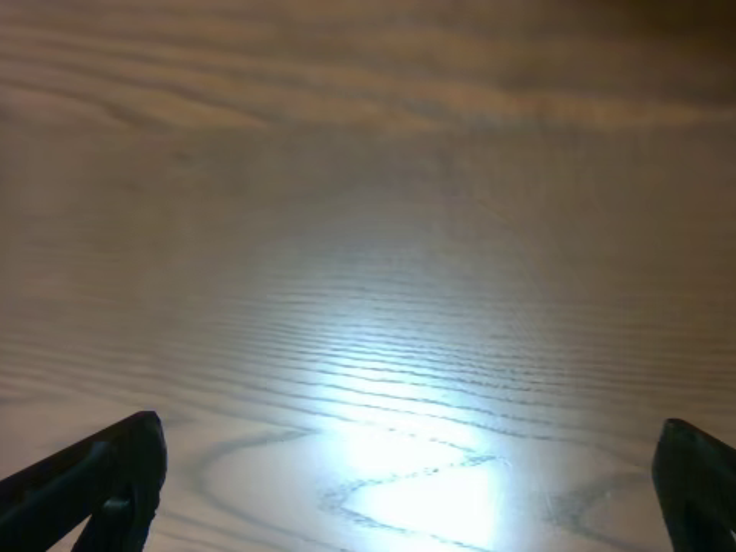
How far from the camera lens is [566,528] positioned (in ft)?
0.903

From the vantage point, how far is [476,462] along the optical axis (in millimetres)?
282

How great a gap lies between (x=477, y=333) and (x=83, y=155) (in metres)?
0.255

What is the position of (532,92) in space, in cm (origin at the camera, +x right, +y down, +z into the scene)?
(8.2, -9.1, 23.9)

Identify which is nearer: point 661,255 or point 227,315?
point 661,255

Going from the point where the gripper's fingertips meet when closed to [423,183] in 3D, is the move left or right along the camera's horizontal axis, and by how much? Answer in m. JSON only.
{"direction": "right", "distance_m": 0.022}

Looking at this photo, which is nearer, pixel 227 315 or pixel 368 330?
pixel 368 330

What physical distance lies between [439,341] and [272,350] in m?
0.101

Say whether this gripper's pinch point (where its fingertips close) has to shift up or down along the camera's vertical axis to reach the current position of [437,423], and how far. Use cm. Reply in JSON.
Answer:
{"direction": "down", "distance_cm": 5.1}

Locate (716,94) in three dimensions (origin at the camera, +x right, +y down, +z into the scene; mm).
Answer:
(163, -85, 218)

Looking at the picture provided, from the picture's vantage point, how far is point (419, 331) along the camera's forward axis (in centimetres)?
27.7

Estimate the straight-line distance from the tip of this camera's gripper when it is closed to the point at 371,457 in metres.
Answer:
0.217

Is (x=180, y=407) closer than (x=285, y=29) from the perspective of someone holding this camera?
No

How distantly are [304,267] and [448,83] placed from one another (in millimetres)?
126

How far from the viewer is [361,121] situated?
264 millimetres

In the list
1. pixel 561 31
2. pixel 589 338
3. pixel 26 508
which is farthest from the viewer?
pixel 589 338

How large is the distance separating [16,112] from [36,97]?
0.058 feet

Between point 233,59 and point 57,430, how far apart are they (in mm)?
274

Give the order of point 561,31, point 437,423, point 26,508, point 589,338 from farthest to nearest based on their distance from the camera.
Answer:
point 437,423 → point 589,338 → point 561,31 → point 26,508

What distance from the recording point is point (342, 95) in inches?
10.38

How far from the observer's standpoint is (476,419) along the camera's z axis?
0.277 m

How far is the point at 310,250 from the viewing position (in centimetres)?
28.4

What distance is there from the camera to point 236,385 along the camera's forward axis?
313 mm

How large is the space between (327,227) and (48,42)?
197 mm

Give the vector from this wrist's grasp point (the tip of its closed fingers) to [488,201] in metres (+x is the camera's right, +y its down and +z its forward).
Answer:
(0.055, -0.073, 0.160)

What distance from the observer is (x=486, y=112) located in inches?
9.70

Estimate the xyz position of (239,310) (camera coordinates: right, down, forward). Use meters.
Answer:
(-0.075, 0.020, 0.303)
